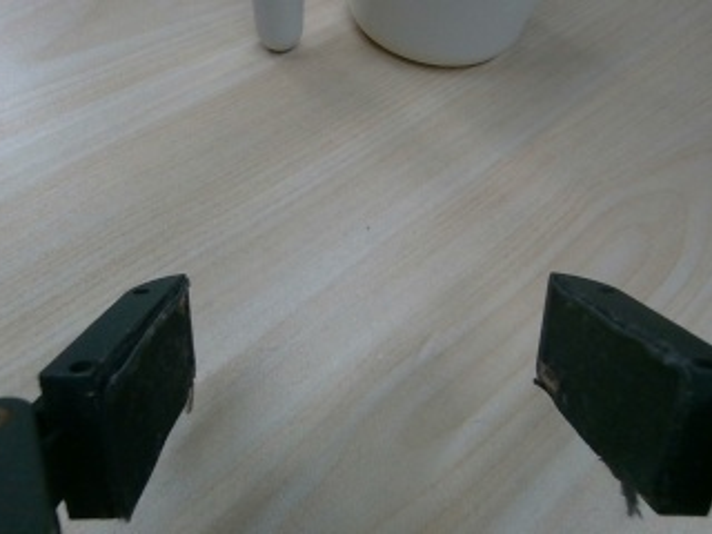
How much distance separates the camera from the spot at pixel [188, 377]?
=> Roughly 4.1 inches.
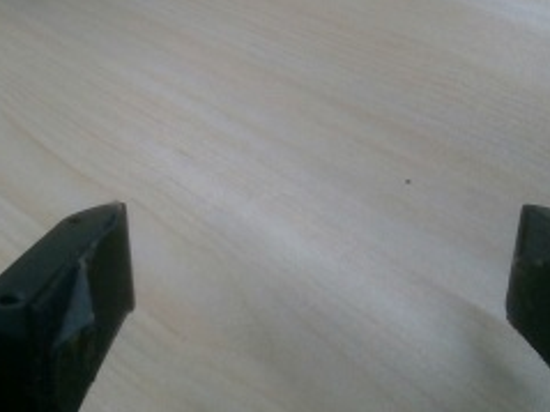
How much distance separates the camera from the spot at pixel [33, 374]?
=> Roughly 2.5 inches.
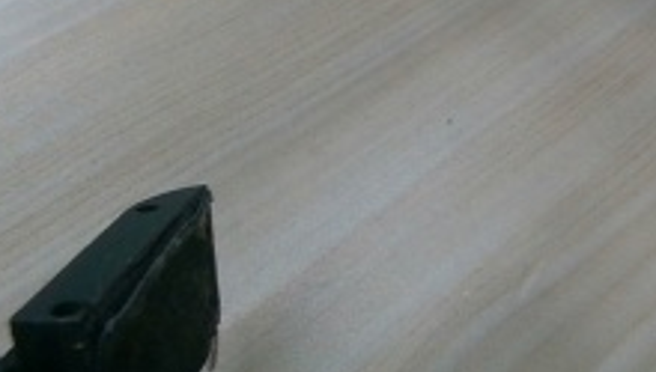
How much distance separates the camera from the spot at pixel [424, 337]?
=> Roughly 4.6 inches.
